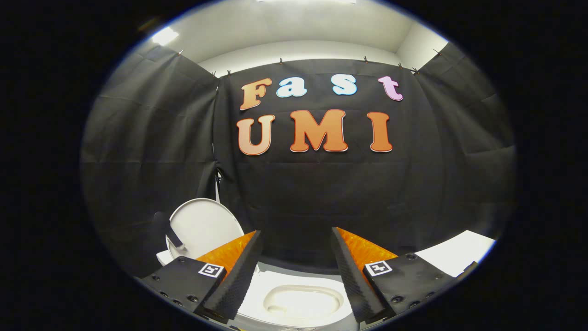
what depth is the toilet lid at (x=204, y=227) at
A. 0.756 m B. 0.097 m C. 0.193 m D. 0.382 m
D
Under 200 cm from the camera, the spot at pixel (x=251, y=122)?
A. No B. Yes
B
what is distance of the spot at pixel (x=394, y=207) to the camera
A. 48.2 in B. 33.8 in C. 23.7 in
B
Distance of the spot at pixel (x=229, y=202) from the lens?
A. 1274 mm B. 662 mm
A
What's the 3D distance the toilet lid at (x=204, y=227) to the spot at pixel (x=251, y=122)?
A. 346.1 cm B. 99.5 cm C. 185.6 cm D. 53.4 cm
B
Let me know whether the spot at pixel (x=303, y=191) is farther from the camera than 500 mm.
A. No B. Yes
B
